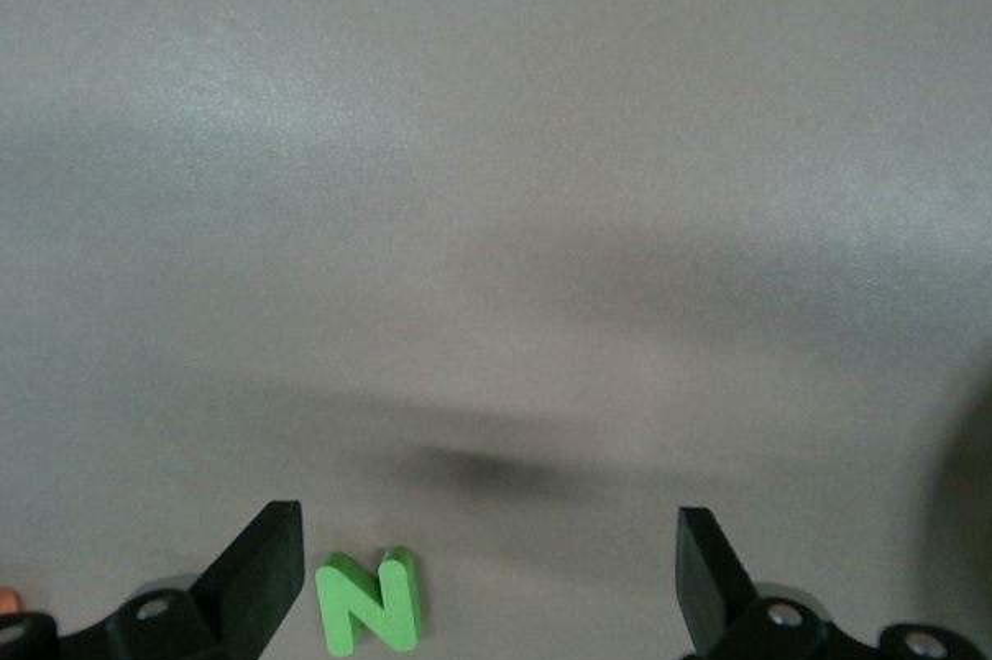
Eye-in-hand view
**Figure out if the end effector must move up or down in its own image frame to point at the small green letter at [352, 596].
[a] down
[b] up**
[a]

**How far in front of the end effector tip, along its axis, is the small green letter at [352, 596]?
[a] 5 cm
[b] 3 cm**
[b]

**L/R offset to the small green letter at [352, 596] from the tips?
[a] 5 cm to the right
[b] 5 cm to the left**
[b]

